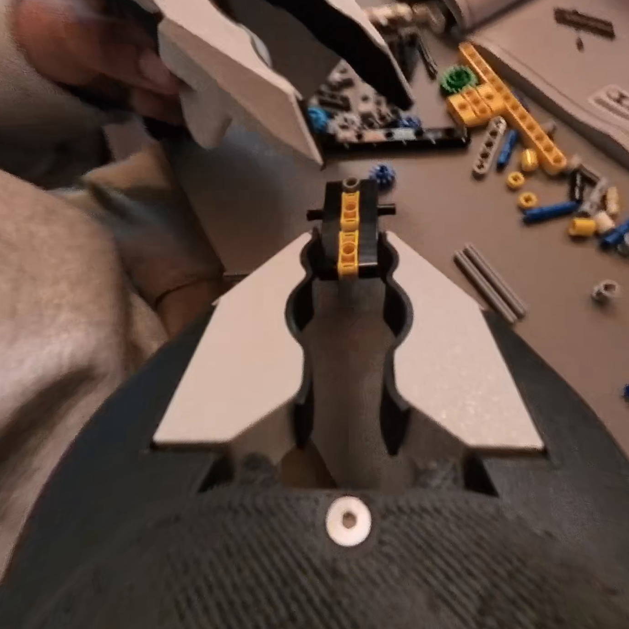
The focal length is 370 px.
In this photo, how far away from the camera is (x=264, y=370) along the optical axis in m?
0.08

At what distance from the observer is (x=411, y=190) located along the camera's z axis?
184mm

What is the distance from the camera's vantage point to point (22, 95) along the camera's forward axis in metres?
0.20

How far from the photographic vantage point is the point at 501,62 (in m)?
0.19

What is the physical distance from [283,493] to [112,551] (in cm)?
2.2

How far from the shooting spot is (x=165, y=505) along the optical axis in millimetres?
62

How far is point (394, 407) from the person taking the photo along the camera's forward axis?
0.244 ft

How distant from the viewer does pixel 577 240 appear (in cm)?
15.6

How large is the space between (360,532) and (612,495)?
39 mm

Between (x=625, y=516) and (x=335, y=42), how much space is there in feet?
0.57

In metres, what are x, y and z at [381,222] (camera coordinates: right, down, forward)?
(0.035, -0.048, 0.182)

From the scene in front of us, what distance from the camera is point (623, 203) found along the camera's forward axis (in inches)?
6.14

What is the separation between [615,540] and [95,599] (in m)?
0.07

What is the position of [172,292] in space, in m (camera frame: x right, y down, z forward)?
(-0.076, -0.015, 0.211)

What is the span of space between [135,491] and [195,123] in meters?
0.14

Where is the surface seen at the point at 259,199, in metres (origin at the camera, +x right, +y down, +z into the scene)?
(-0.030, -0.066, 0.203)

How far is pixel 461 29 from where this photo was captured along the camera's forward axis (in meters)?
0.20
